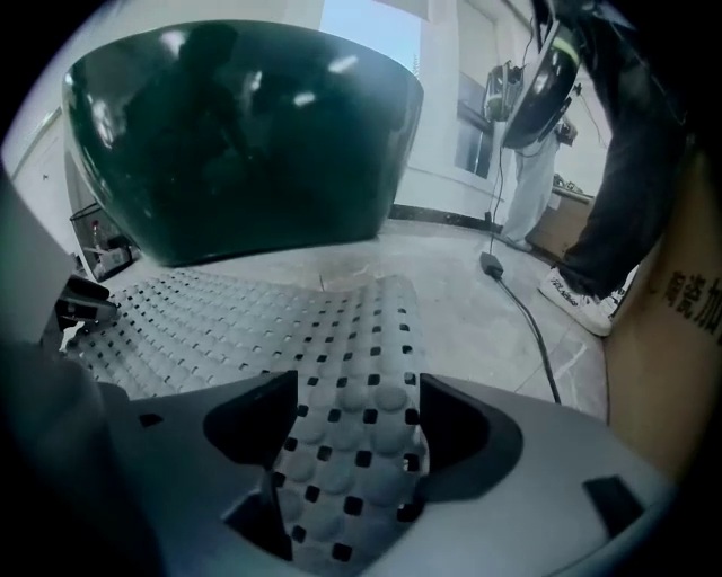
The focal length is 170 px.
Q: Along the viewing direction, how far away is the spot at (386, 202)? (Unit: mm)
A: It's roughly 499 millimetres from the lens.
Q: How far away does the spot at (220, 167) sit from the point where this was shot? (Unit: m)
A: It's about 0.240 metres away.
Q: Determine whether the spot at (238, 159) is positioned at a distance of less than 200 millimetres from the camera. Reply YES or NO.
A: NO
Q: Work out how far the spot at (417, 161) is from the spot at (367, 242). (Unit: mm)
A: Approximately 804 millimetres.
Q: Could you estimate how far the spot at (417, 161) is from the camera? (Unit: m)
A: 0.888 metres or so.
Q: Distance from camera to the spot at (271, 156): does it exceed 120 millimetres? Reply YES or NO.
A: YES
